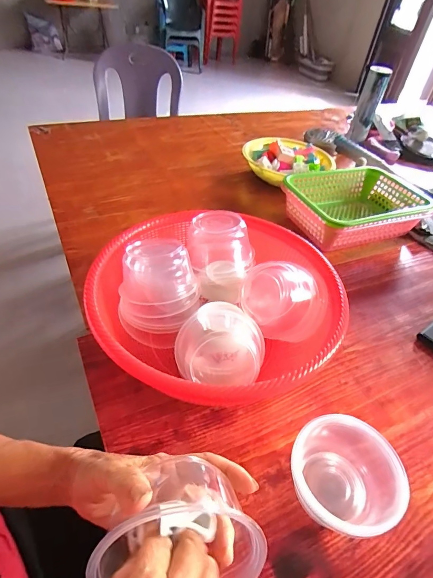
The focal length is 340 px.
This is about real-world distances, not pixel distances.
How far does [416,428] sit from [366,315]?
211mm

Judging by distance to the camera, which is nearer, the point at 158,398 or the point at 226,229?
the point at 158,398

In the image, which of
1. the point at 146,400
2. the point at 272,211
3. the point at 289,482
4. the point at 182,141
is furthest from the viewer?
the point at 182,141

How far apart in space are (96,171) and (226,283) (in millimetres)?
606

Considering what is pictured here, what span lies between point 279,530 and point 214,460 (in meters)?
0.17

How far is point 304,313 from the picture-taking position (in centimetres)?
49.0

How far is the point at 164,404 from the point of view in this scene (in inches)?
18.12

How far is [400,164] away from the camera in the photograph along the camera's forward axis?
1.19m

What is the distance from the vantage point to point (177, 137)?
3.870 feet

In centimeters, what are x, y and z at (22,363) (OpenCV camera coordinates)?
(-63.6, 24.4, 111.6)

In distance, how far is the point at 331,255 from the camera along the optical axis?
2.460 feet

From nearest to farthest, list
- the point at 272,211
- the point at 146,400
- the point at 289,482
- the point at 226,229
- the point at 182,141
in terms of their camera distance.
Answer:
the point at 289,482
the point at 146,400
the point at 226,229
the point at 272,211
the point at 182,141

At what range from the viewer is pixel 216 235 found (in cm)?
52.7

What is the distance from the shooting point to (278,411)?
1.531ft

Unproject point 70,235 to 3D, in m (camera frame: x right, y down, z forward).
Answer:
(-0.303, -0.109, 0.715)

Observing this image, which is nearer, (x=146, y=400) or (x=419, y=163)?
(x=146, y=400)

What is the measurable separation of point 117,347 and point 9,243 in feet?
4.60

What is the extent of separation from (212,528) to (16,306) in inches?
47.80

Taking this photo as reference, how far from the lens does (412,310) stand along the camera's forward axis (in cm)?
63.8

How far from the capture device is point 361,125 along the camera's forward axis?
1.22m

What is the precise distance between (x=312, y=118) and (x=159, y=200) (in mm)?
961

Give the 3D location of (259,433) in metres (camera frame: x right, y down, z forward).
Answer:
(0.056, 0.190, 0.441)

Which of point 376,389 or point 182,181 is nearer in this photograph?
point 376,389
